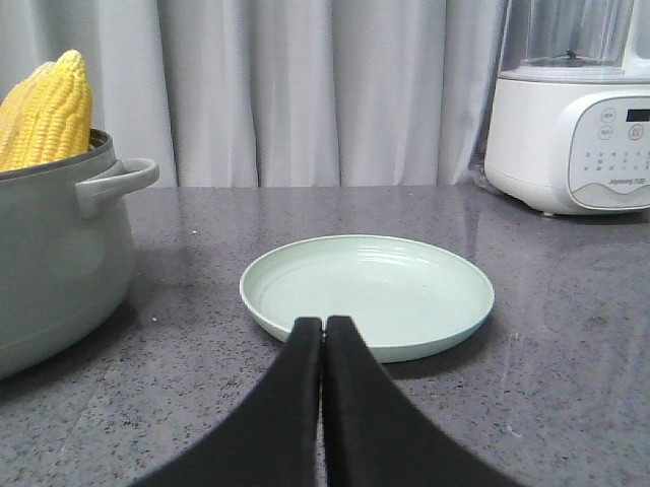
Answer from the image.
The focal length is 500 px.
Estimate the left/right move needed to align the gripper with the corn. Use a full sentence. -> For the fingers to line up with the corn, the hand should shift 202 mm to the left.
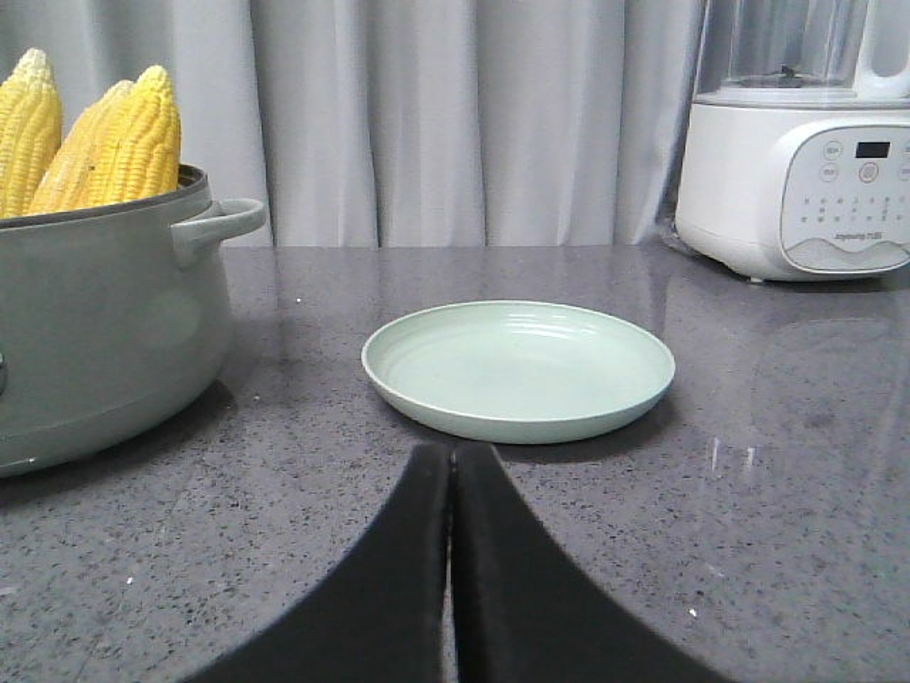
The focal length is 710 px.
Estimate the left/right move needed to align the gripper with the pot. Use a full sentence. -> For the fingers to line up with the pot, the hand should shift 164 mm to the left.
